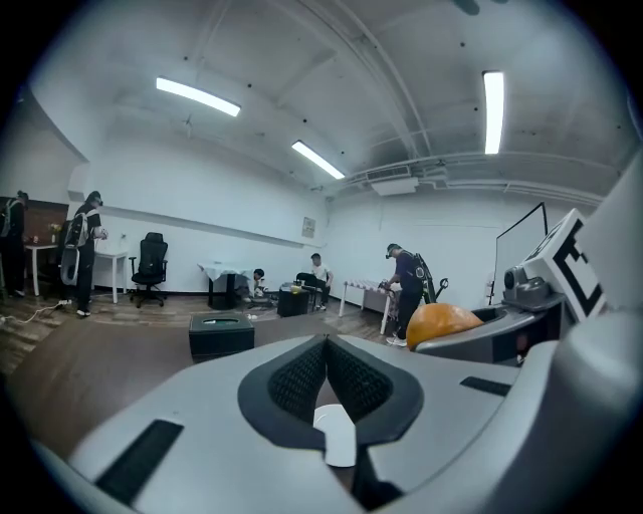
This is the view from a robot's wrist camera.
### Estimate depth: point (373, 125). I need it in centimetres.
216.3 centimetres.

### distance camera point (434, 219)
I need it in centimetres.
291.8 centimetres.

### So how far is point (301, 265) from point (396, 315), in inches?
114.5 inches.

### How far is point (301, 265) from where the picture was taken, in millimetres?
4516 millimetres.

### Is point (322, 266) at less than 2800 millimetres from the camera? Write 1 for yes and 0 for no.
0

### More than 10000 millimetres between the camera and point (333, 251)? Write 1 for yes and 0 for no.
0

